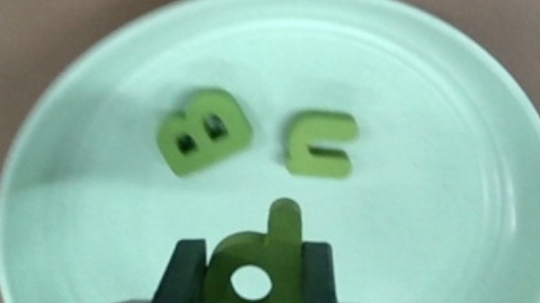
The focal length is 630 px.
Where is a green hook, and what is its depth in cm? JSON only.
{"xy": [319, 144], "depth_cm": 22.6}
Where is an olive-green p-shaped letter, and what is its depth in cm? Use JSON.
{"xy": [263, 271], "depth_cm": 15.7}
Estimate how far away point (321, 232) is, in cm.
23.9
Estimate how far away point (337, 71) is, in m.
0.21
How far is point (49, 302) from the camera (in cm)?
21.9
